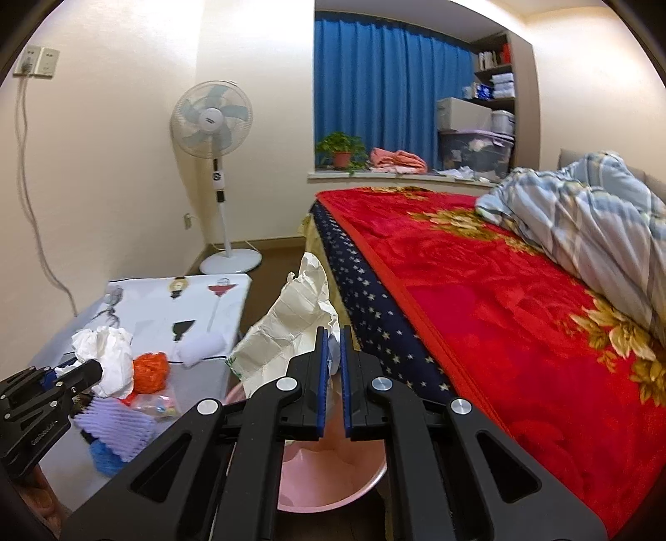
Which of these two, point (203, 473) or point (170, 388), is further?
point (170, 388)

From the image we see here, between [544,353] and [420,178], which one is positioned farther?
[420,178]

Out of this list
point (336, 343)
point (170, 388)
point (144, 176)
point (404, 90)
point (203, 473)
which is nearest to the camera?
point (203, 473)

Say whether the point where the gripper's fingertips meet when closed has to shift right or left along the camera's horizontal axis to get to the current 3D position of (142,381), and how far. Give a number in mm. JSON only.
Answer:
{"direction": "left", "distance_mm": 291}

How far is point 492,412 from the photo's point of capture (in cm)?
16.3

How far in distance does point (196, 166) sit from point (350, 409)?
1740 millimetres

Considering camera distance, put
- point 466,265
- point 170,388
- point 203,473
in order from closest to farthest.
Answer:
point 203,473 < point 170,388 < point 466,265

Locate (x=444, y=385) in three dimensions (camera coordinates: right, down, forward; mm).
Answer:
(109, 109, 214)

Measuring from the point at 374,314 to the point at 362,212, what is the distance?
44.3 cm

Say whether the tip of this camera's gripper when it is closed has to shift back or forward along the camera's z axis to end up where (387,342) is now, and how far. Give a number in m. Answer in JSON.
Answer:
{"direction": "forward", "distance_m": 0.186}

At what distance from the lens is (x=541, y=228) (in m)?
0.472

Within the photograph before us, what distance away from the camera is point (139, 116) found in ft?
2.150

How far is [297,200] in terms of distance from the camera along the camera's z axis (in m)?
1.640

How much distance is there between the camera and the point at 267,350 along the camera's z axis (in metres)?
0.159

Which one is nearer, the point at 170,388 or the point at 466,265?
the point at 170,388

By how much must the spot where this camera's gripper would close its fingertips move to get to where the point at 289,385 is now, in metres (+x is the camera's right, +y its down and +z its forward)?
(-0.015, 0.000, -0.052)

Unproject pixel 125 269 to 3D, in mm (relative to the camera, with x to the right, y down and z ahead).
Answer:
(-730, -13, 684)

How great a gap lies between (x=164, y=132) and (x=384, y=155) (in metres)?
1.566

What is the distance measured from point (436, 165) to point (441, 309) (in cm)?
243.3

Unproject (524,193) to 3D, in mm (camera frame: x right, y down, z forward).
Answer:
(572, -239, 577)

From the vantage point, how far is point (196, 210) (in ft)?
4.750

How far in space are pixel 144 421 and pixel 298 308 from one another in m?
0.292

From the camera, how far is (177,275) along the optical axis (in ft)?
3.748

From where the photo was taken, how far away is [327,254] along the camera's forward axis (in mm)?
693

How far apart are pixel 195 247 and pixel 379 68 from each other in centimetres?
220.6

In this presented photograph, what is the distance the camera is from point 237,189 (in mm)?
1504

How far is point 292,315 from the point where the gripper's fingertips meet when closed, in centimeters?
4.0
